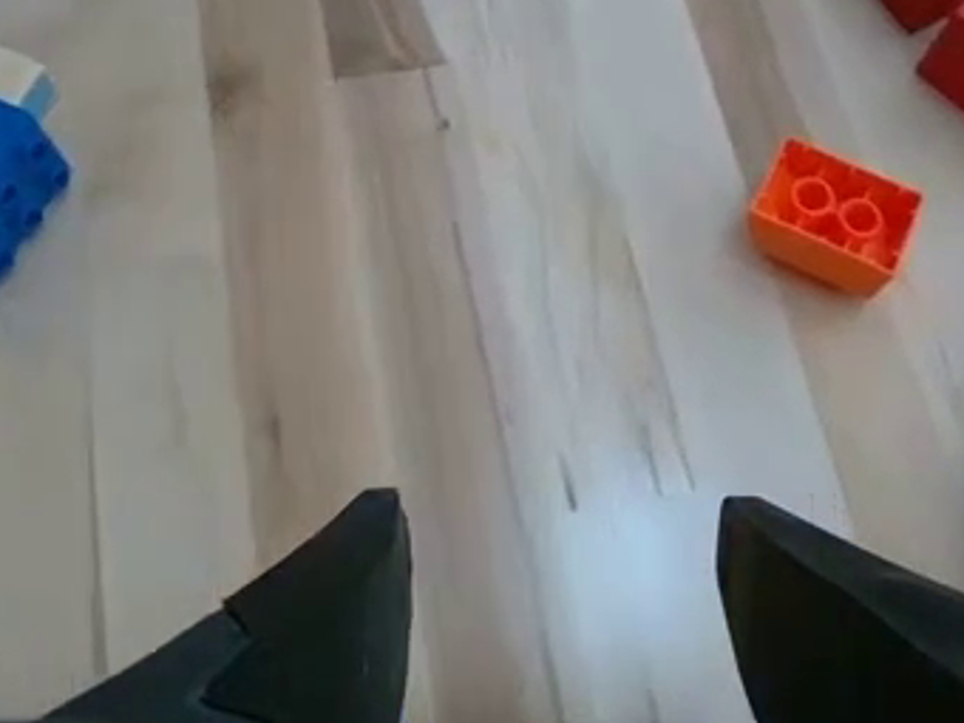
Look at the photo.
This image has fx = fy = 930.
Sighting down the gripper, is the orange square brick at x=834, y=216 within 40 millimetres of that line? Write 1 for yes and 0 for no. 0
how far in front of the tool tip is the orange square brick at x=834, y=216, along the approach 190 millimetres
